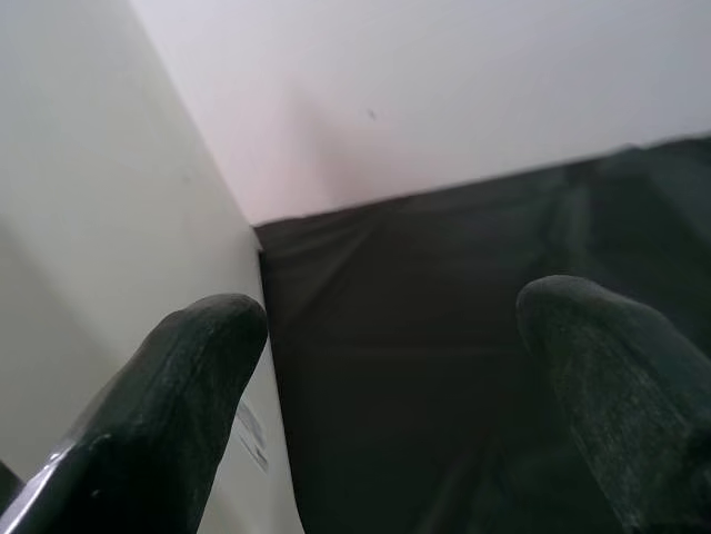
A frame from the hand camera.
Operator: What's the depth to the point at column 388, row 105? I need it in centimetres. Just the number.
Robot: 56.1
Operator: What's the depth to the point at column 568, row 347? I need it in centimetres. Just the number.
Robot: 8.1
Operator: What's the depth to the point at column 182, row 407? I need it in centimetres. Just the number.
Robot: 6.4
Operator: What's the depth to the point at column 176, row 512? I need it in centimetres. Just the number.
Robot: 6.4
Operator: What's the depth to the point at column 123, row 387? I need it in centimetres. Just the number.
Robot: 6.3
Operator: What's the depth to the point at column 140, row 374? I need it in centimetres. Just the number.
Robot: 6.4
